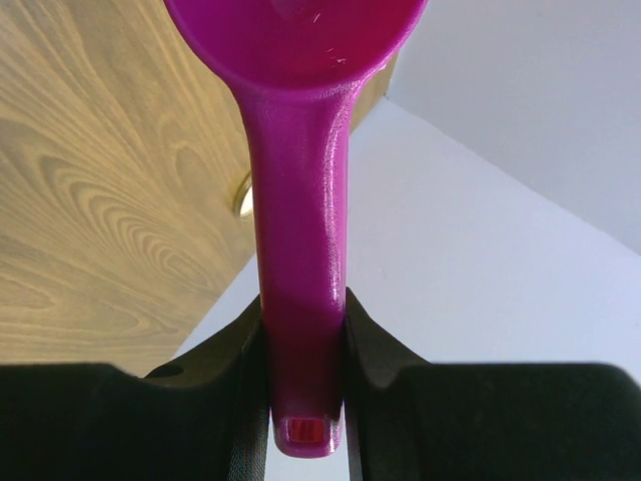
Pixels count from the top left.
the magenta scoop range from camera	8.2 cm
